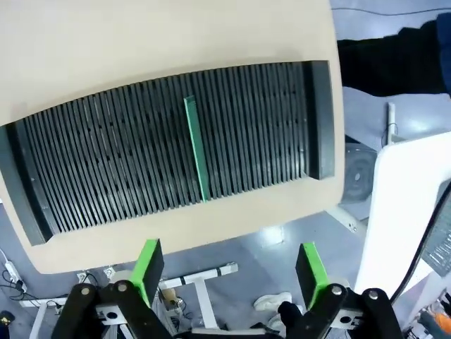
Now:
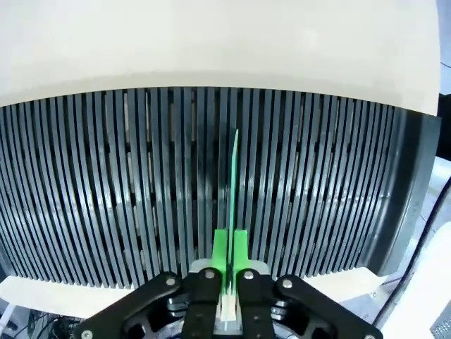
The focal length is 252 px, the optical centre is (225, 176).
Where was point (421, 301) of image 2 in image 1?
[391, 221]
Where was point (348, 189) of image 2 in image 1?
[272, 122]
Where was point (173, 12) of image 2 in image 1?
[141, 39]
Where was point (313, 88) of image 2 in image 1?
[234, 65]
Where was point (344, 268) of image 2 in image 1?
[291, 178]
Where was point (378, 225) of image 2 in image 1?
[305, 144]
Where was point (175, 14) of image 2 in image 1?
[143, 40]
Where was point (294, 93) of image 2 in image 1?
[221, 69]
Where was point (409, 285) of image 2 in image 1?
[369, 204]
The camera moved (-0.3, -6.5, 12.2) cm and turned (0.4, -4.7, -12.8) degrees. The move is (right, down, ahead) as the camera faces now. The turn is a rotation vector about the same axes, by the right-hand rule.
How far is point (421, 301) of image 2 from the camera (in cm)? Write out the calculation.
Match in image 1: (391, 221)
Lens distortion: too large to triangulate
Depth ≈ 40.0 cm
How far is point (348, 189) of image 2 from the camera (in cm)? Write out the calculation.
Match in image 1: (272, 122)
Lens distortion: too large to triangulate
Depth ≈ 20.9 cm
